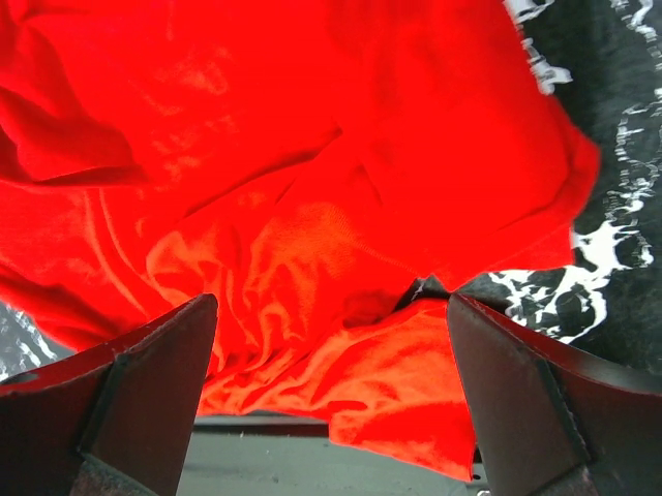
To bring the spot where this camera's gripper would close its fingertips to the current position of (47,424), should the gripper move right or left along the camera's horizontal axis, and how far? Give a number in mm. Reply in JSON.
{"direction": "left", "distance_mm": 43}

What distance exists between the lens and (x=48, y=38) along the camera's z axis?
0.697 ft

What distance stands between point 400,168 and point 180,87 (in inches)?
5.00

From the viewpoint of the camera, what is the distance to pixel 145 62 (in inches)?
8.30

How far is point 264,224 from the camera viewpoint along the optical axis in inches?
8.74

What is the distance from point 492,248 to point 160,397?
146mm

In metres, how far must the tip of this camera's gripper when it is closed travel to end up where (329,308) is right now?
0.107

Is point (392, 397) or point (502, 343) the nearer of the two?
point (502, 343)

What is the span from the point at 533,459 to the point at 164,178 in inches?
9.17

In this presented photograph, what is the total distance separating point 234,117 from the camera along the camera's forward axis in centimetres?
21.6

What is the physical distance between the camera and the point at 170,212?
0.822ft

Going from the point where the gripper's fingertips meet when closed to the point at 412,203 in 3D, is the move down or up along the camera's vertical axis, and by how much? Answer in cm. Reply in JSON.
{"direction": "up", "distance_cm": 4.2}

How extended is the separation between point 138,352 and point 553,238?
17.1cm

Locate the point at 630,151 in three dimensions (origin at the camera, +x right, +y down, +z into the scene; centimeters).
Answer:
(12.6, -4.3, 17.0)

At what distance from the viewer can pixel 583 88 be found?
0.540 ft

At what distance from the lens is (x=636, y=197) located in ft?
0.584

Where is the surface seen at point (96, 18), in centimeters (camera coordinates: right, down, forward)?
(-12.0, -11.8, 20.2)

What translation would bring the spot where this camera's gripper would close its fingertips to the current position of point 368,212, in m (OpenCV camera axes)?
(0.019, -0.040, 0.058)

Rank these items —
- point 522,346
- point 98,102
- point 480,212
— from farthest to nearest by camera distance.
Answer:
point 98,102
point 480,212
point 522,346

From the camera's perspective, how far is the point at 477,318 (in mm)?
120

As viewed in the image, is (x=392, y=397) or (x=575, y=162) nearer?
(x=575, y=162)

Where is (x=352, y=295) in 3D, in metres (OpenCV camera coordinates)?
(0.010, 0.026, 0.247)

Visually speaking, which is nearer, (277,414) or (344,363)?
(344,363)

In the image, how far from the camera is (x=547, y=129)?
0.153 meters

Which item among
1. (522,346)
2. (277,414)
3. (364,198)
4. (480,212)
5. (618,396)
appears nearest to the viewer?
(618,396)

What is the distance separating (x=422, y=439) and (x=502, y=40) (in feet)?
0.853

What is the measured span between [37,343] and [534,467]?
0.473m
